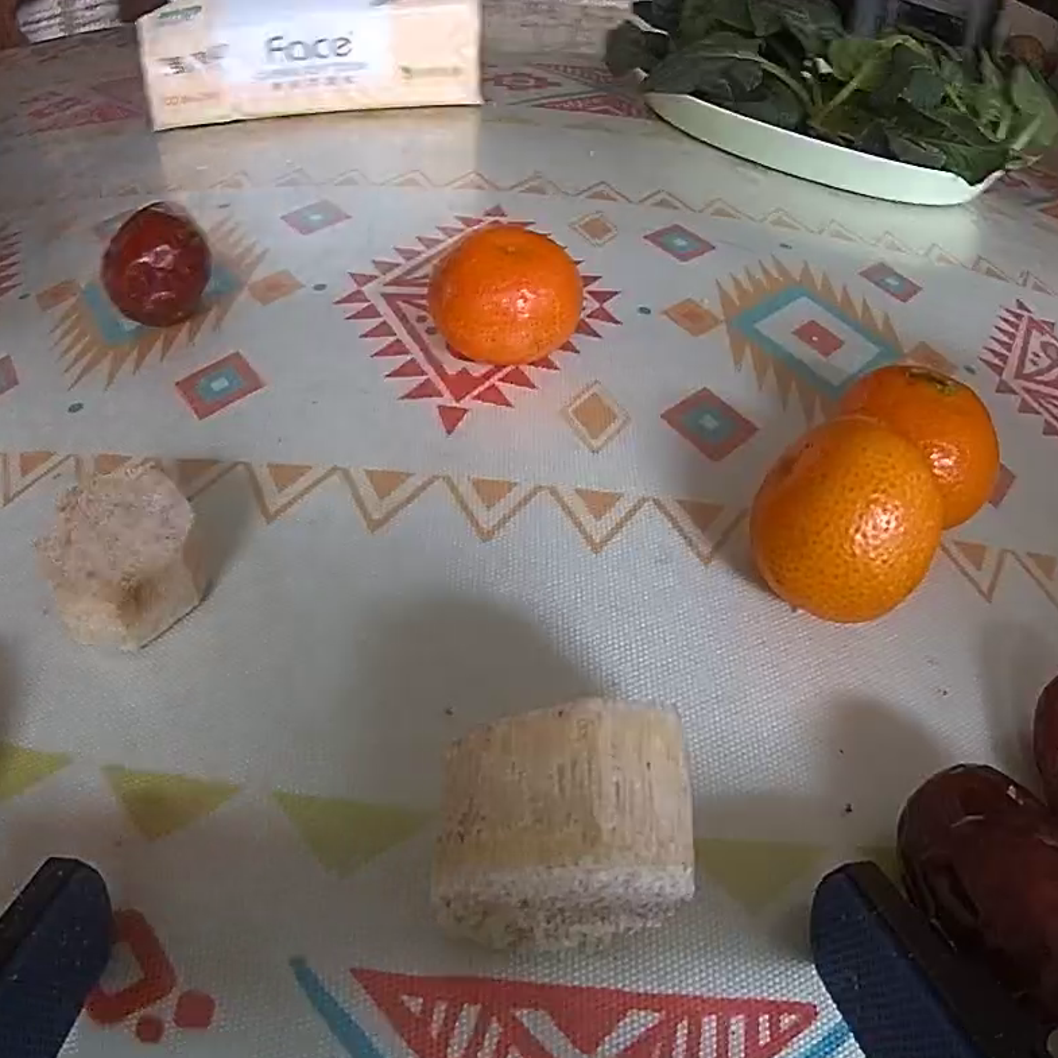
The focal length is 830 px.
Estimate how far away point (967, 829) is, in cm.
9.8
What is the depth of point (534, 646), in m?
0.142
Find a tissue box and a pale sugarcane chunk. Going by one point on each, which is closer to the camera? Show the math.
Tissue box: pixel (320, 35), depth ≈ 26.5 cm
Pale sugarcane chunk: pixel (568, 809), depth ≈ 9.2 cm
Comparison: 9.2 < 26.5
Closer: pale sugarcane chunk
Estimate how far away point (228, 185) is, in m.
0.258
